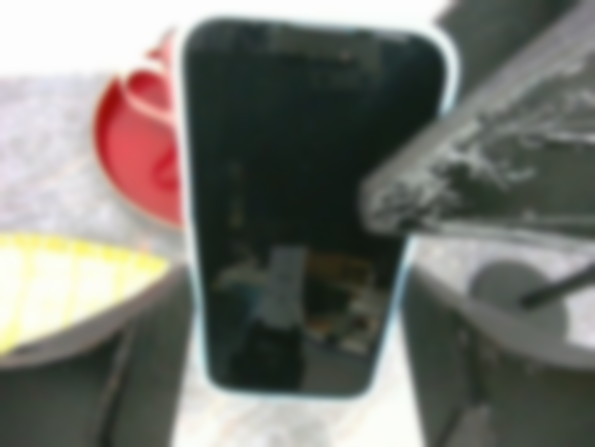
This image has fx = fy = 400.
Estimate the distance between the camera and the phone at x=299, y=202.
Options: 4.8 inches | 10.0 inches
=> 4.8 inches
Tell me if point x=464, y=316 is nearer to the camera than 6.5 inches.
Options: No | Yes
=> Yes
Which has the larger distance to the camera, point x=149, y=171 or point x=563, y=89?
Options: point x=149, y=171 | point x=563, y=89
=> point x=149, y=171
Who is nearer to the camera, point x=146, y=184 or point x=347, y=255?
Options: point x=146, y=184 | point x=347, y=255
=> point x=347, y=255
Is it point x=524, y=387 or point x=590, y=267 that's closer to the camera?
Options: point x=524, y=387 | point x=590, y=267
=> point x=524, y=387
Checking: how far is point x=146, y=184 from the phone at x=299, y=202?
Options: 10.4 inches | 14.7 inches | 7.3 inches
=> 14.7 inches
